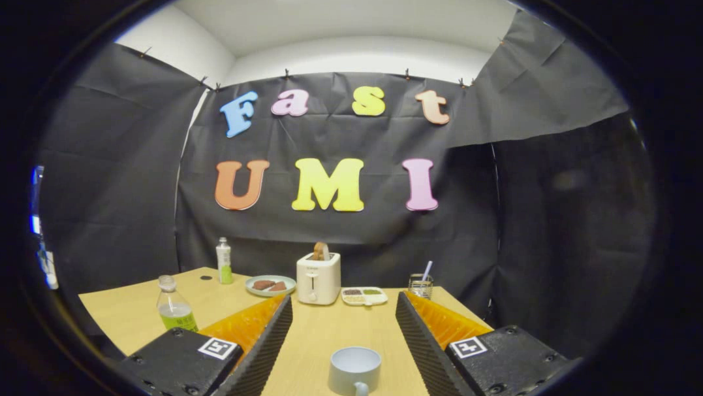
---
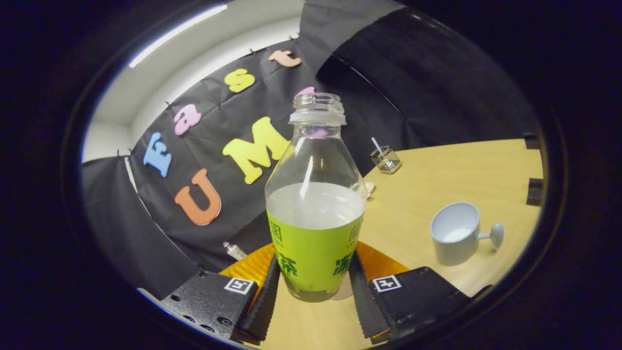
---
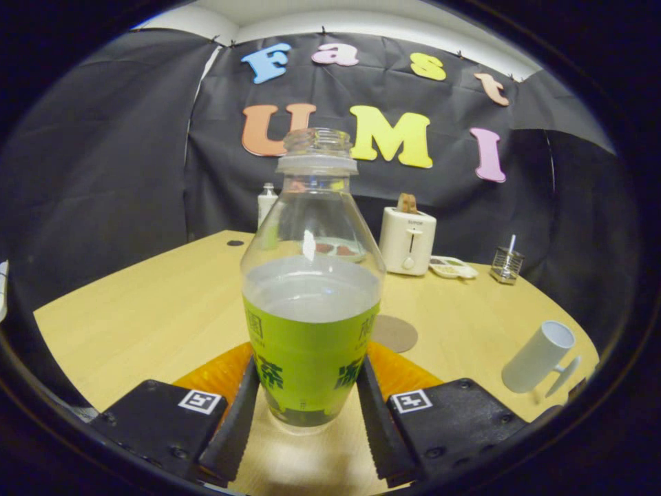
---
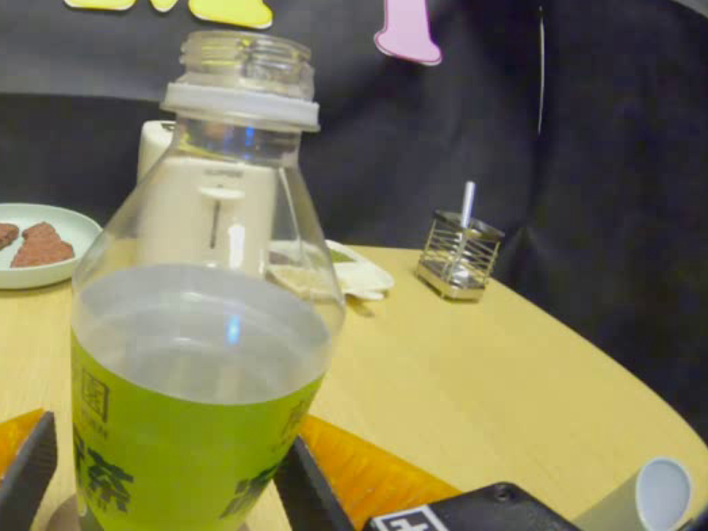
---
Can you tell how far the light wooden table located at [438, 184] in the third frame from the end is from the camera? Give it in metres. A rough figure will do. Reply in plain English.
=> 0.34 m from the camera.
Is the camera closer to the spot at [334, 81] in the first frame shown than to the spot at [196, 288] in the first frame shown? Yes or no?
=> no
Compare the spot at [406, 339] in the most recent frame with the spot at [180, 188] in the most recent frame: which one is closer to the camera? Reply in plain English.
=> The spot at [180, 188] in the most recent frame, it seems.
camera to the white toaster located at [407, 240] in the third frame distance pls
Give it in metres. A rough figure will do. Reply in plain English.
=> Roughly 0.52 m from the viewpoint.
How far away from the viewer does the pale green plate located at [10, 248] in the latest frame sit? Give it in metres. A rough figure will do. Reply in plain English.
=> I'd estimate 0.37 m.
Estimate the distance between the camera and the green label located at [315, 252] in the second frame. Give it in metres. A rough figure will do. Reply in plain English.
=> Its depth is about 0.08 m.
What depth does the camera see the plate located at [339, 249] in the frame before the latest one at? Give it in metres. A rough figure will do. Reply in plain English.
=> The depth is 0.09 m.
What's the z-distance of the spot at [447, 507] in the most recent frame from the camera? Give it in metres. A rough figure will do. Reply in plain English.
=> Somewhere near 0.09 m.
